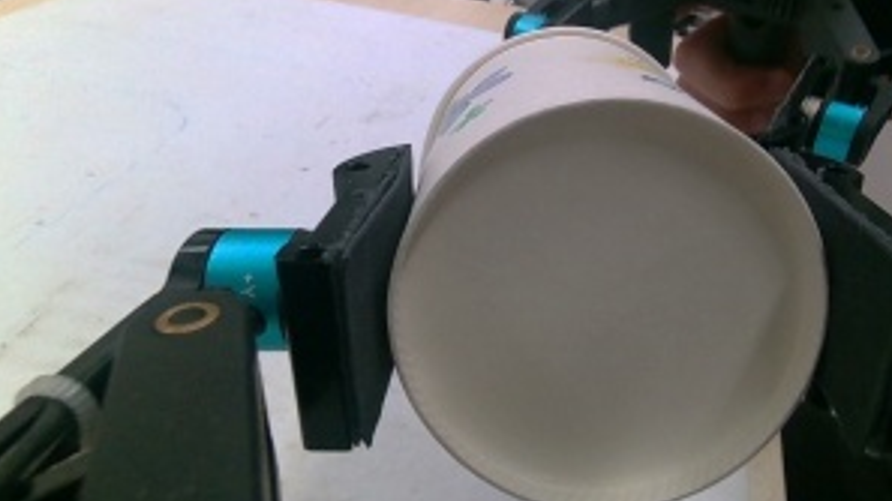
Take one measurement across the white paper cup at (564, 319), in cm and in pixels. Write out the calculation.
True size ≈ 5.4 cm
Edges: (454, 452), (726, 124)
Size in pixels = √((726 - 454)² + (452 - 124)²) = 426 px
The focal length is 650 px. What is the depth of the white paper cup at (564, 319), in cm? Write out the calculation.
Distance = focal length × true size / size in pixels = 650 × 5.4 / 426 = 8.2 cm
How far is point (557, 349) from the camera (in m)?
0.083
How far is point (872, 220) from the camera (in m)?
0.082
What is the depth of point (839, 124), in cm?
16.7
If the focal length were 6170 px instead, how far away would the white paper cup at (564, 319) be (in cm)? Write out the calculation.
Distance = focal length × true size / size in pixels = 6170 × 5.4 / 426 = 78.2 cm
